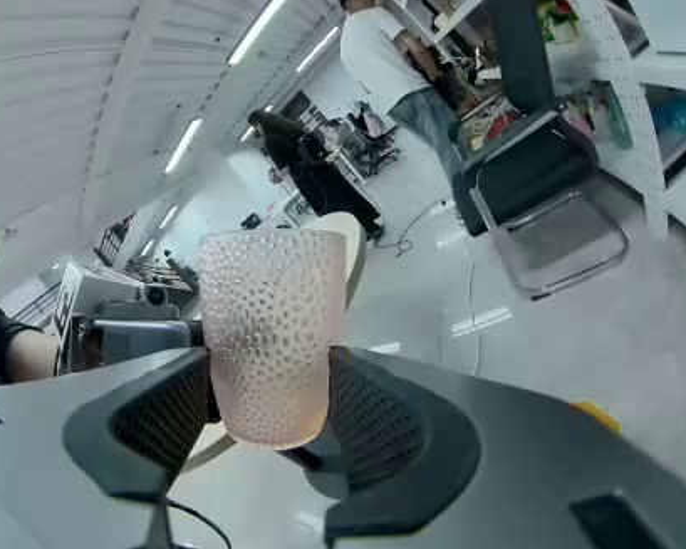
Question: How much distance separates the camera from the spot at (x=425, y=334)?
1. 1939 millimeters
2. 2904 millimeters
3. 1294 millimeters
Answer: 3

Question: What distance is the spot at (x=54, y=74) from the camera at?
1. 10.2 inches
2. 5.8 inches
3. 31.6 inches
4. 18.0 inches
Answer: 3

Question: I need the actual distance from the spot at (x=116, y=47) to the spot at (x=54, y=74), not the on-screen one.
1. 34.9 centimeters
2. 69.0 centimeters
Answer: 2

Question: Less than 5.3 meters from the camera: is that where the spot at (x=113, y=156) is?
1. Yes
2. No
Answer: 1

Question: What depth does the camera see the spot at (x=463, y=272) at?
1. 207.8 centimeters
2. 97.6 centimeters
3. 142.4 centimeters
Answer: 3

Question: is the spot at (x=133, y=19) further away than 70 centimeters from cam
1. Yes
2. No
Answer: 1

